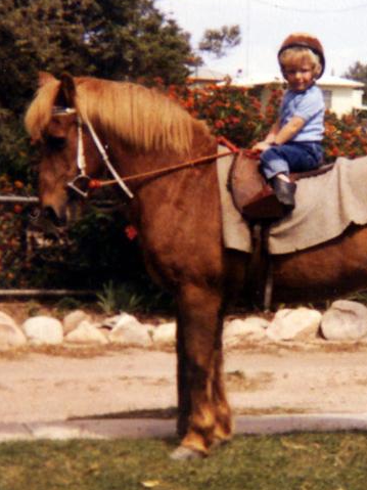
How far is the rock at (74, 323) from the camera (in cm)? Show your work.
Edge pixels: (64, 334), (89, 316)
Actual size ~ 33.9 cm
Size in the image = sqrt((89 - 64)**2 + (334 - 316)**2) = 31 px
Focal length ~ 940 px
Distance = focal length * actual size / size in the image = 940 * 33.9 / 31 = 1027.9 cm
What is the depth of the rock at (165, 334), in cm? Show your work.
Edge pixels: (152, 332), (175, 332)
Actual size ~ 25.0 cm
Size in the image = 175 - 152 = 23 px
Distance = focal length * actual size / size in the image = 940 * 25.0 / 23 = 1021.7 cm
